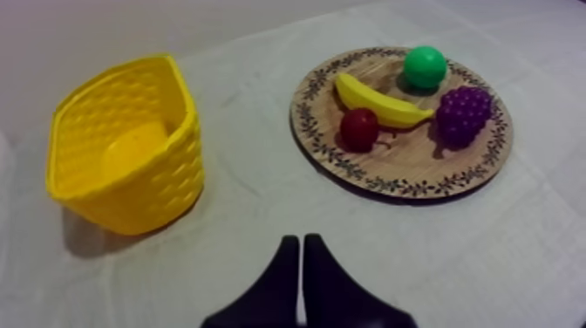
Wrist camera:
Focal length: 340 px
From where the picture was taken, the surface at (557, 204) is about 0.310 metres away.
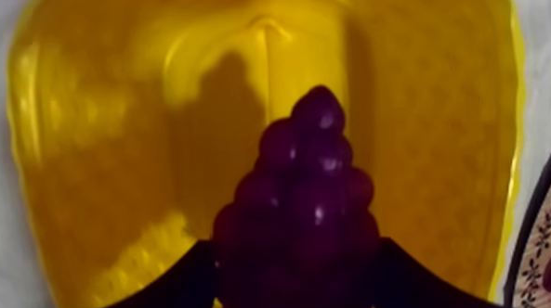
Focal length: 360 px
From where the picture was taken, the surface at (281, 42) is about 0.198 metres away.
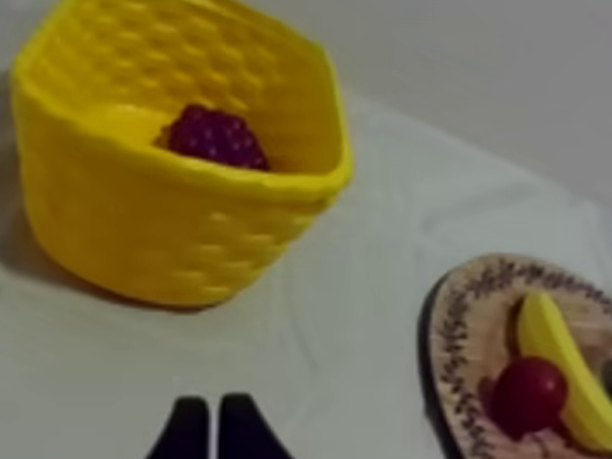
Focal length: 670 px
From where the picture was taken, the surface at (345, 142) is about 0.362 metres away.
